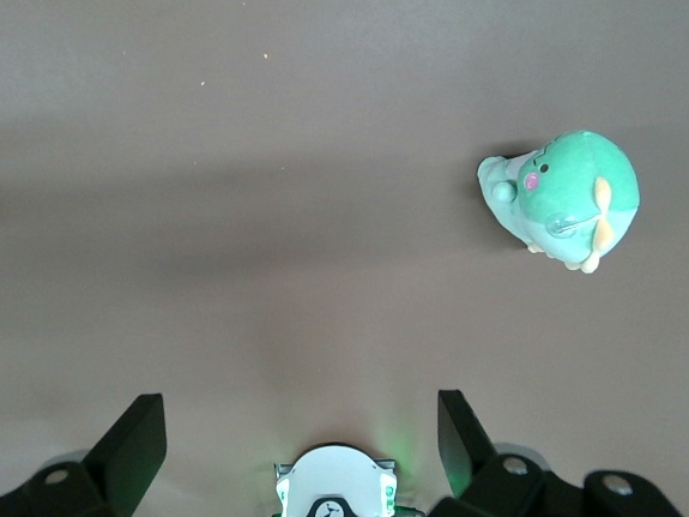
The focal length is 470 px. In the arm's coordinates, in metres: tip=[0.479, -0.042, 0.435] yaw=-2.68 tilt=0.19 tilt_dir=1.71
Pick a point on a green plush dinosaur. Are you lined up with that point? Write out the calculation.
Green plush dinosaur: pixel (563, 196)
Going straight down, the gripper lands at: (340, 177)
Offset right in the image ≈ 0.203 m
Offset up in the image ≈ 0.013 m, after correcting for the viewing angle (in raw pixels, the point is below the landing spot)
Image right, in the arm's axes = (cos(yaw), sin(yaw)) = (cos(-2.68), sin(-2.68)) = (-0.895, -0.445)
Image up, in the arm's axes = (-sin(yaw), cos(yaw)) = (0.445, -0.895)
Move = offset right × image right + offset up × image up = 0.203 × (-0.895, -0.445) + 0.013 × (0.445, -0.895) = (-0.176, -0.102) m
New position = tip + move = (0.479, -0.042) + (-0.176, -0.102) = (0.303, -0.144) m
Length of the move = √((-0.176)² + (-0.102)²) = 0.203 m
Lined up (within 0.02 m)? 0.203 ≥ 0.02, so no
